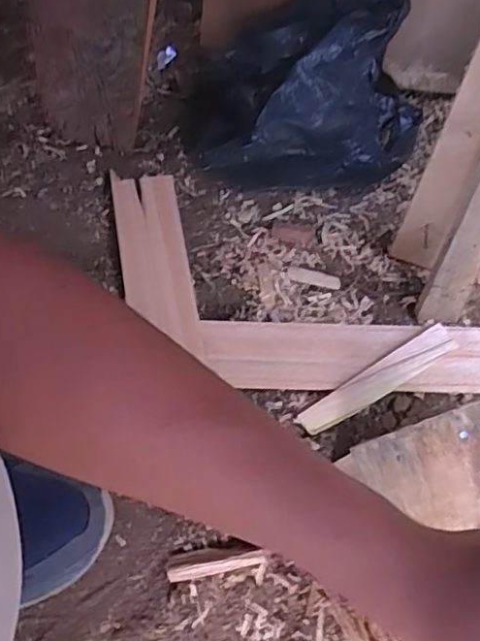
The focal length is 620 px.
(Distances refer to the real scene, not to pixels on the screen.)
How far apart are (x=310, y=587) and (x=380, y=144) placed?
0.376 m

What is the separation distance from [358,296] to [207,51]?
32.5 cm

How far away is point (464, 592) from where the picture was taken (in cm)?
25.2

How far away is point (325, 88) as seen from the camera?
545 millimetres

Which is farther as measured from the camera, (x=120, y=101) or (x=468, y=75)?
(x=120, y=101)

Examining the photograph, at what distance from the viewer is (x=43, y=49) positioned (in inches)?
22.78

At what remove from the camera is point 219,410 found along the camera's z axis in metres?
0.274

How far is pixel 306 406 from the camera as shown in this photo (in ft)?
1.718

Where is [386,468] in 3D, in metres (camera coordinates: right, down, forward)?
(0.091, 0.091, 0.392)

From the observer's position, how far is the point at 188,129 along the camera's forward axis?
629 millimetres

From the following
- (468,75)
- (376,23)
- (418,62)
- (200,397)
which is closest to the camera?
(200,397)

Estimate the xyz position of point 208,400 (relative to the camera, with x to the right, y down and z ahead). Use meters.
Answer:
(-0.014, 0.035, 0.277)

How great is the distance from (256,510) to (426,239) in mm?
340

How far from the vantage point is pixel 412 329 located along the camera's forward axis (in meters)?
0.540

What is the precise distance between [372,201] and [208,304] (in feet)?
0.612

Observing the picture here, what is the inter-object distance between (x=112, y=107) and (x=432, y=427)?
0.401 metres

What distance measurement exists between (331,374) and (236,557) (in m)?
0.161

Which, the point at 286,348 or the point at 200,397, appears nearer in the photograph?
the point at 200,397

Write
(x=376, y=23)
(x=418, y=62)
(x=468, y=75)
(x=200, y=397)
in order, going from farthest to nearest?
(x=418, y=62) → (x=376, y=23) → (x=468, y=75) → (x=200, y=397)

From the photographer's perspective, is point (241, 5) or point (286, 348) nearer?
point (286, 348)

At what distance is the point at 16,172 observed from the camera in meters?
0.618

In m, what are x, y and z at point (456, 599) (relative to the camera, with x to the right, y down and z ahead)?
(0.085, 0.109, 0.251)

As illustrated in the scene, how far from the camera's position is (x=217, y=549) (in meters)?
0.480
